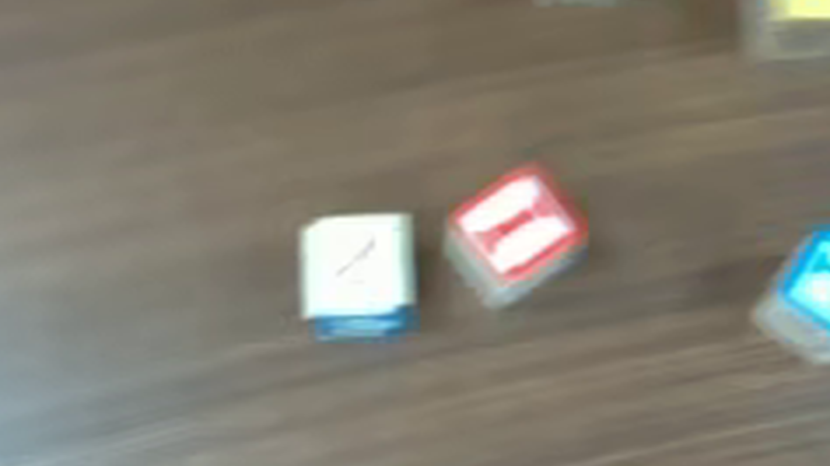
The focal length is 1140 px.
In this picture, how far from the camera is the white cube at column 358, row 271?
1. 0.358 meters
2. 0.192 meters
1
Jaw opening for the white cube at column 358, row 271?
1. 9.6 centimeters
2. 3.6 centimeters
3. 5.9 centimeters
2
